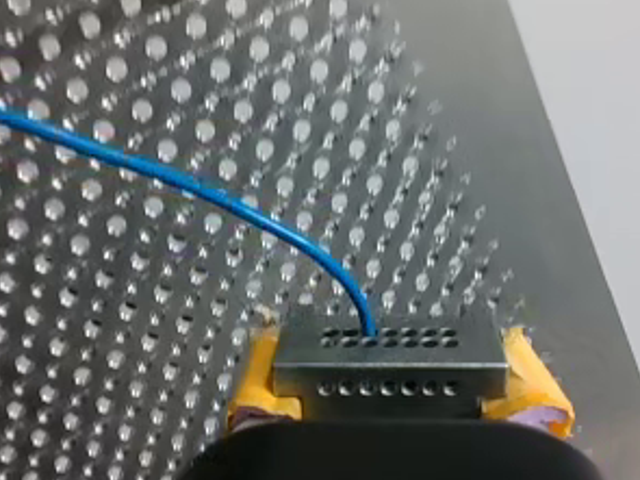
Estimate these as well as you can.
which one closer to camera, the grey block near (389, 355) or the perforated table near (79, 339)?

the grey block

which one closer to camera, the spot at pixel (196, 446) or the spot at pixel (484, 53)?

the spot at pixel (484, 53)

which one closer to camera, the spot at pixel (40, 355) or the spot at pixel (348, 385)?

the spot at pixel (348, 385)

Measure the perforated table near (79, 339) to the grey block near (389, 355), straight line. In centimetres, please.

Roughly 27.1 cm.

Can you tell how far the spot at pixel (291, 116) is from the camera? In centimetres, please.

31.4 cm or so.

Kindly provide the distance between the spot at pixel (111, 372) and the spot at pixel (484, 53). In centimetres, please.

Close to 24.9 cm.

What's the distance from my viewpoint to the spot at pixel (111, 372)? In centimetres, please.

35.3 cm from the camera.

